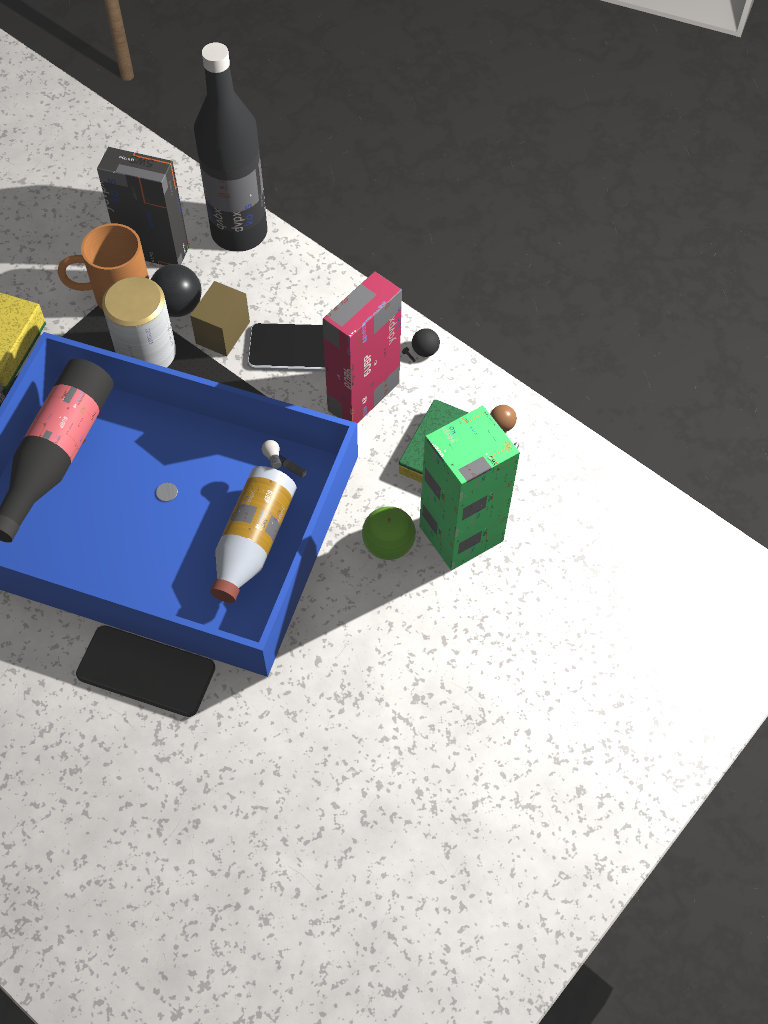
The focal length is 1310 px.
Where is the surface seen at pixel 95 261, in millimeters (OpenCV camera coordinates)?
(-367, -319, 1663)

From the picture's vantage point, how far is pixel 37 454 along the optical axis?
1.46m

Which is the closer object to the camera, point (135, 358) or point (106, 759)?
point (106, 759)

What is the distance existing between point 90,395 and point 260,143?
1355 mm

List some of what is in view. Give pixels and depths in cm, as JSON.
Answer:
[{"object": "box", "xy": [363, 348], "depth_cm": 148.1}]

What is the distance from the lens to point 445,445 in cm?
135.2

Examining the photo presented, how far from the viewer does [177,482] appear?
155.5 cm

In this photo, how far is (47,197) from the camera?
177.4 centimetres

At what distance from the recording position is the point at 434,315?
2500mm

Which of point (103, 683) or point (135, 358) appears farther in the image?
point (135, 358)

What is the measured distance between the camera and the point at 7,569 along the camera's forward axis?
56.02 inches

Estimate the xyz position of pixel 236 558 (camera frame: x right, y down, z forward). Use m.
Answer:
(-0.164, 0.052, 1.449)

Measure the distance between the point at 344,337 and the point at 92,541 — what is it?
37.9cm

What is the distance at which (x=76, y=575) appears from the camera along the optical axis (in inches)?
58.87

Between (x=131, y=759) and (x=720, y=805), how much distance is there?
1.04 m

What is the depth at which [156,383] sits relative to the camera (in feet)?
5.16

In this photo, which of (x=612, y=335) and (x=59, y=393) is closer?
(x=59, y=393)

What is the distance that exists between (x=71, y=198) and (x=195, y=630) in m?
0.71
